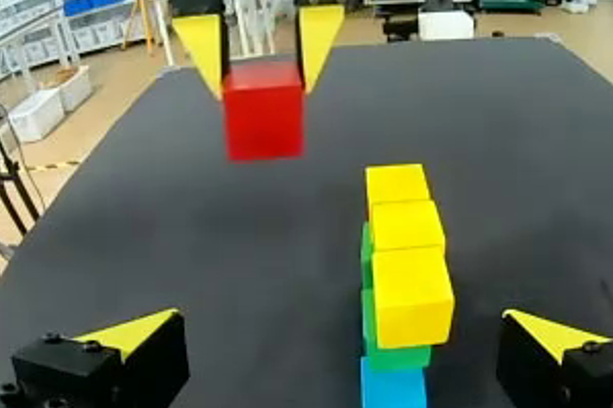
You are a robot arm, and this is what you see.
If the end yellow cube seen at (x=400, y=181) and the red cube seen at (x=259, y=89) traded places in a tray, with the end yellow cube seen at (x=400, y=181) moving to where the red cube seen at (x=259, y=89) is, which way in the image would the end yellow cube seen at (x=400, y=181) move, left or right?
left
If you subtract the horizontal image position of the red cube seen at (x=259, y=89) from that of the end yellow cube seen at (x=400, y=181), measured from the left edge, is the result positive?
yes
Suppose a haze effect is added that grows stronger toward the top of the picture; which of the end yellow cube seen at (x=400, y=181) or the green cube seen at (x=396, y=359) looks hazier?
the end yellow cube
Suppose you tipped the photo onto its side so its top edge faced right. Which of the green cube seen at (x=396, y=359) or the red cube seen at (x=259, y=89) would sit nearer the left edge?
the green cube
